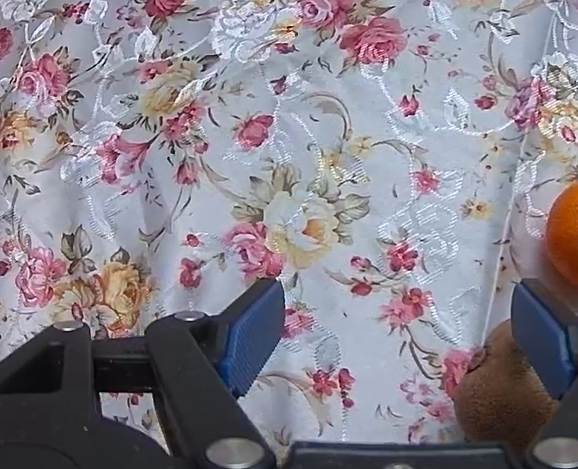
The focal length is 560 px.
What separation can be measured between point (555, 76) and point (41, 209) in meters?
0.239

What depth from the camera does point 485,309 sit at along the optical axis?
0.200 m

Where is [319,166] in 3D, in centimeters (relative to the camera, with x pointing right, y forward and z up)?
(1.2, 22.5, 2.8)

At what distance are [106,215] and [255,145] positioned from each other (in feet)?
0.236

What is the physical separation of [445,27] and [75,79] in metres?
0.181

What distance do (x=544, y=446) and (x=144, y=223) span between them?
19.6 centimetres

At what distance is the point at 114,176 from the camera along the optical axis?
0.780 ft

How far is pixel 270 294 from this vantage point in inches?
5.18

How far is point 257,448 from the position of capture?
0.067 metres

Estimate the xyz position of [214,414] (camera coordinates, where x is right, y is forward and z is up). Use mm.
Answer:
(-11, 75, -25)

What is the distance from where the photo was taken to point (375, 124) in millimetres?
225

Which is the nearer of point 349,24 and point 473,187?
point 473,187

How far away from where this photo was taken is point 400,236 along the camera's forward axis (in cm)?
21.3

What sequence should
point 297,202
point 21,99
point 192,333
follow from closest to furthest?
point 192,333 < point 297,202 < point 21,99

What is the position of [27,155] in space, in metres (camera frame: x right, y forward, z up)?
(-0.127, 0.244, 0.033)

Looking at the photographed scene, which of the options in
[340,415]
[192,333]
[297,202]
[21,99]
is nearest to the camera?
[192,333]

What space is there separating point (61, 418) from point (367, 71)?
198mm

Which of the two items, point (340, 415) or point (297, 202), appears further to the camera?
point (297, 202)

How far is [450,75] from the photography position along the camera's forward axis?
0.225 metres

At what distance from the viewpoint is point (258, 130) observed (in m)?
0.233

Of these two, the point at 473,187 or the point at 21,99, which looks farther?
the point at 21,99

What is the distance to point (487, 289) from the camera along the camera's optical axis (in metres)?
0.202

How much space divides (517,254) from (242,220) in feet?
0.359
